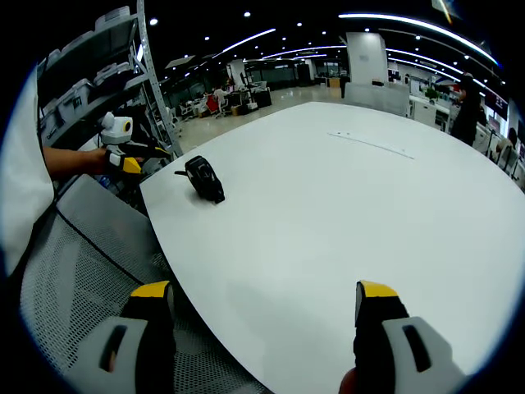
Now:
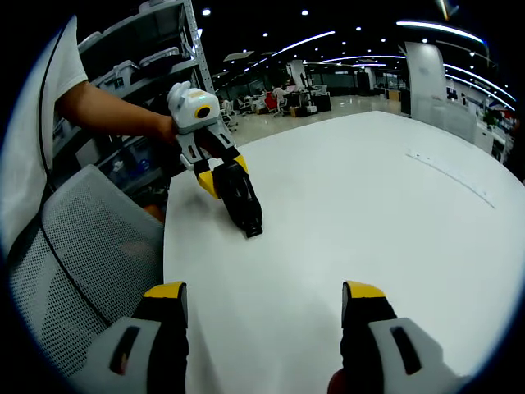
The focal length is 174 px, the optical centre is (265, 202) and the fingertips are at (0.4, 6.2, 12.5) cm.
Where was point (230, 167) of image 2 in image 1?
[198, 162]
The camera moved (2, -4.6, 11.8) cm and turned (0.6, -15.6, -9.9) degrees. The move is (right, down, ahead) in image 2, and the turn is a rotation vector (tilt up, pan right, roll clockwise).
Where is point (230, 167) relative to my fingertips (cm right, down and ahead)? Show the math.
Same point in image 1: (198, 162)
Lens distortion: too large to triangulate
Depth ≈ 23.5 cm
Right of the camera ≈ -4.9 cm
Down from the camera ≈ -4.9 cm
From the fingertips = (right, down, depth) - fingertips = (-4.9, -4.9, 23.5) - (0.4, 6.2, 12.5) = (-5.3, -11.1, 11.0) cm
If I closed now, would that point be between the fingertips? no
